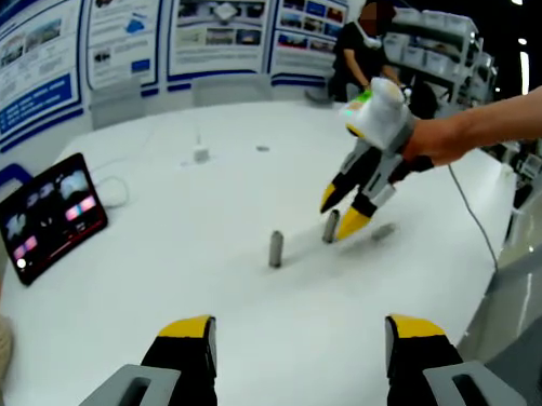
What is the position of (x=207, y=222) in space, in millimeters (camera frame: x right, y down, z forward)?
(-102, 31, 357)

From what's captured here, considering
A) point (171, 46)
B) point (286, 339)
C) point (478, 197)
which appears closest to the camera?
point (286, 339)

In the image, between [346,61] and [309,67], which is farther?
[309,67]

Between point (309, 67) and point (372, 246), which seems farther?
point (309, 67)

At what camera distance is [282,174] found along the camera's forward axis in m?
0.495

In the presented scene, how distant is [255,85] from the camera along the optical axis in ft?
3.561

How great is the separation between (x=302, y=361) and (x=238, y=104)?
1.110 metres

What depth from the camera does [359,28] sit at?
3.639 feet

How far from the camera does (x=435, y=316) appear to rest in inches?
8.67

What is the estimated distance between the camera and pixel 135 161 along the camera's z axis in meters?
0.525

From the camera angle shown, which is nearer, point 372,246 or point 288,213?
point 372,246

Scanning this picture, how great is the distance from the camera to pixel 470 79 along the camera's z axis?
6.010ft

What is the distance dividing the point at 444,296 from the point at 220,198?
16.13 inches

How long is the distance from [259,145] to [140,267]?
449 millimetres

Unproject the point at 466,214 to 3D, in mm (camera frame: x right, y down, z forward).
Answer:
(488, 24, 422)

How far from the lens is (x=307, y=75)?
91.76 inches

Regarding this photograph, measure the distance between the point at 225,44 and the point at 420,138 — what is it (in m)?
2.157

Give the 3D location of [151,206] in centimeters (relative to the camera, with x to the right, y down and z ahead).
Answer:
(-21.9, 0.5, 38.2)

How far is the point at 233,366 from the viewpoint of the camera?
0.185 metres

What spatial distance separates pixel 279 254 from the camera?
11.06 inches

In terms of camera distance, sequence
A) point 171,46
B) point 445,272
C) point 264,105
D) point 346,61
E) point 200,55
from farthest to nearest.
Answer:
1. point 200,55
2. point 171,46
3. point 346,61
4. point 264,105
5. point 445,272

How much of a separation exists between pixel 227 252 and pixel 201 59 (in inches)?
81.44

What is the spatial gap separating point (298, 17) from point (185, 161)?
2.299 metres
